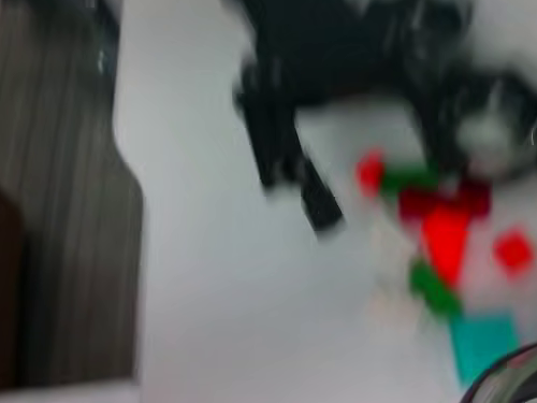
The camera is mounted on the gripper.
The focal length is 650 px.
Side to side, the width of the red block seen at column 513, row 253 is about 0.018 m.
